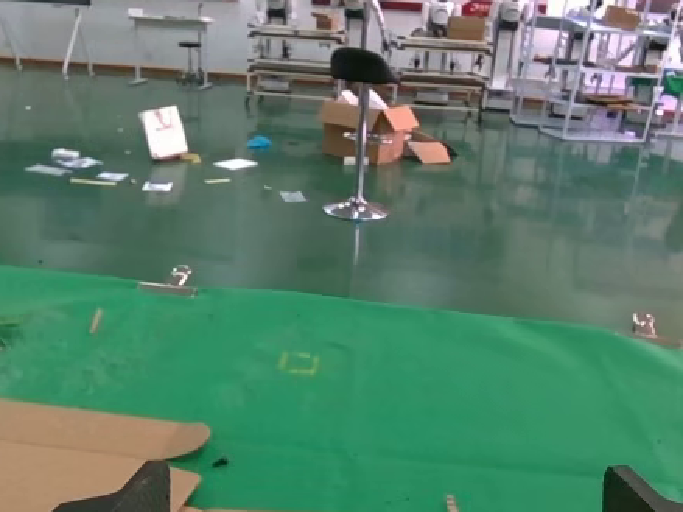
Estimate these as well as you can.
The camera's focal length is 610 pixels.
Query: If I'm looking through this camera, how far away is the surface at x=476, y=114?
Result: 211 inches.
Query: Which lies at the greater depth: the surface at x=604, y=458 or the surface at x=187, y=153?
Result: The surface at x=187, y=153.
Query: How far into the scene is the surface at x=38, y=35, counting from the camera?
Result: 214 inches.
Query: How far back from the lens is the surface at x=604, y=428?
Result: 22 inches.
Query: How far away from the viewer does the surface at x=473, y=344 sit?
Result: 27 inches.
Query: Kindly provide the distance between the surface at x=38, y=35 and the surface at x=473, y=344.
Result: 235 inches.
